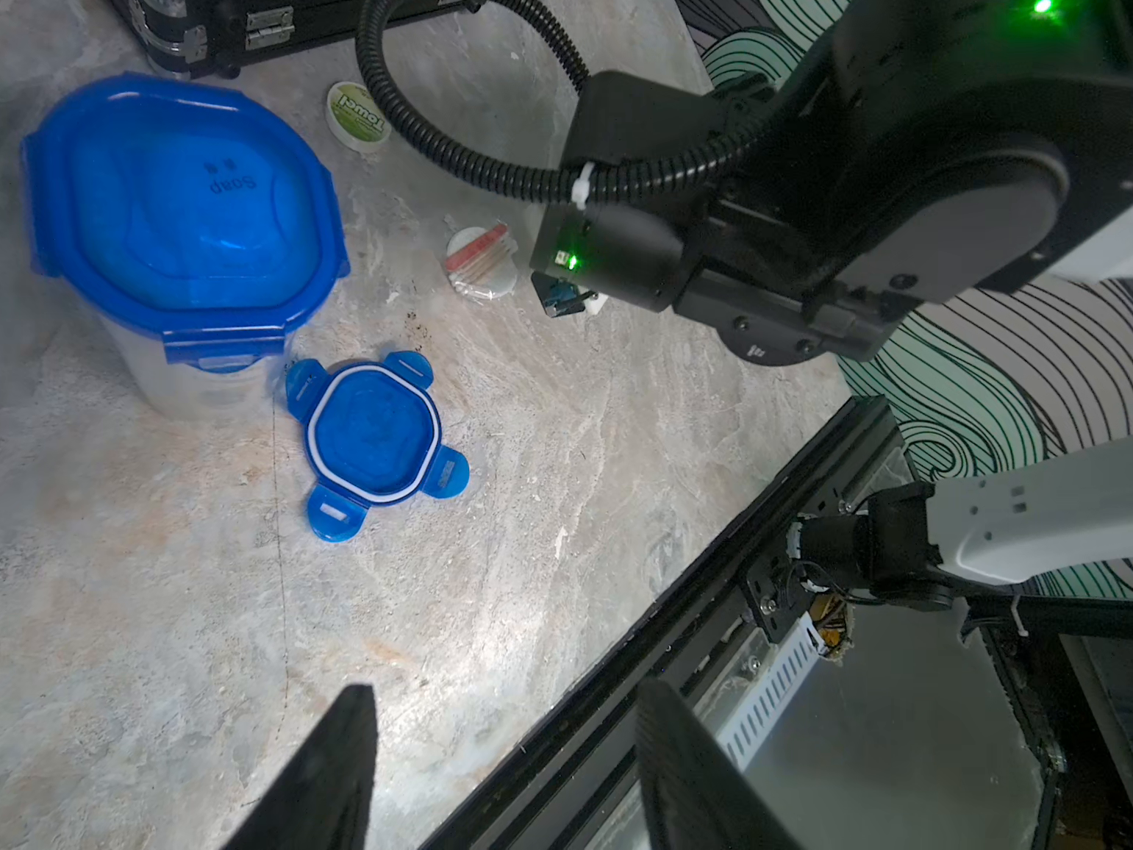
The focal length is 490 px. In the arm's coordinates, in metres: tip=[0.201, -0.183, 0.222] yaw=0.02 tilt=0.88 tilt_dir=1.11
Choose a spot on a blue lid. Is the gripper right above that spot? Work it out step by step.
Blue lid: at (184, 201)
Going straight down, the gripper lands at: (318, 616)
Gap right in the image: about -0.074 m
Gap up in the image: about 0.127 m
Image right, in the arm's axes = (cos(yaw), sin(yaw)) = (cos(0.02), sin(0.02)) = (1.000, 0.020)
Image up, in the arm's axes = (-sin(yaw), cos(yaw)) = (-0.020, 1.000)
Move = gap right * image right + gap up * image up = -0.074 * (1.000, 0.020) + 0.127 * (-0.020, 1.000) = (-0.077, 0.126) m
Target = tip + move = (0.201, -0.183) + (-0.077, 0.126) = (0.124, -0.057) m
Length of the move = sqrt((-0.077)^2 + 0.126^2) = 0.148 m
Lined up (within 0.02 m)? 0.148 >= 0.02, so no
